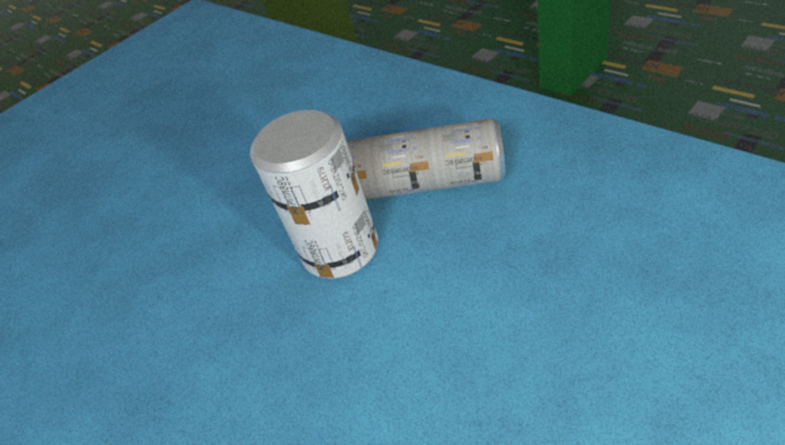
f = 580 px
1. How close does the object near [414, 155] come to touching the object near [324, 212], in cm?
1.0 centimetres
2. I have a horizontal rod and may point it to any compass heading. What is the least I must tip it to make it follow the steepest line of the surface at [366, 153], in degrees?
21 degrees
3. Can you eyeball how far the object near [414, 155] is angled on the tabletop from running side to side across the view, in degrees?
1 degree
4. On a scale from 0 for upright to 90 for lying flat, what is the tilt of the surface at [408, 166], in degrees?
33 degrees
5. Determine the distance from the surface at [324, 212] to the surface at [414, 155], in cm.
10.6 centimetres
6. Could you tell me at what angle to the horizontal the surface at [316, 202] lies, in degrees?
90 degrees
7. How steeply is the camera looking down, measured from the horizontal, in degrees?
45 degrees
